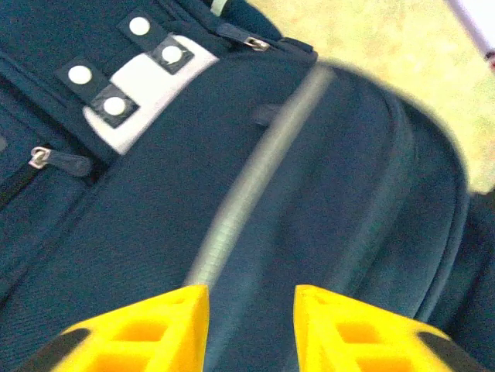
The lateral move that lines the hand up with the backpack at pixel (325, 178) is 38 millimetres right.
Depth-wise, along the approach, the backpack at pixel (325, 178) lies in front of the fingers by 71 millimetres.
